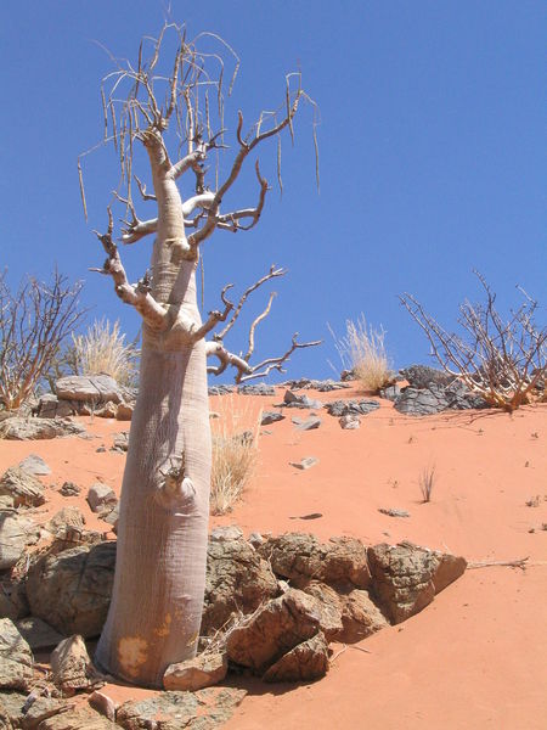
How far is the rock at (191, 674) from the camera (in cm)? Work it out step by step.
Edges: (162, 682), (227, 663)
Actual span: about 33.0 cm
Span in the image = sqrt((227 - 162)^2 + (682 - 663)^2) = 68 px
Focal length: about 730 px
Depth = focal length * actual span / span in the image = 730 * 33.0 / 68 = 354.3 cm
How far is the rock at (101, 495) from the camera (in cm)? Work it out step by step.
Edges: (87, 503), (114, 492)
Actual span: about 22.3 cm
Span in the image = sqrt((114 - 87)^2 + (503 - 492)^2) = 29 px
Depth = focal length * actual span / span in the image = 730 * 22.3 / 29 = 561.3 cm
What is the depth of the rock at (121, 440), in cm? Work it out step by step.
Edges: (122, 431), (122, 452)
Actual span: about 20.4 cm
Span in the image = 452 - 431 = 21 px
Depth = focal length * actual span / span in the image = 730 * 20.4 / 21 = 709.1 cm
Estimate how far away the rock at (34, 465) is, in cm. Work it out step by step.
Edges: (18, 465), (48, 466)
Actual span: about 24.3 cm
Span in the image = sqrt((48 - 18)^2 + (466 - 465)^2) = 30 px
Depth = focal length * actual span / span in the image = 730 * 24.3 / 30 = 591.3 cm
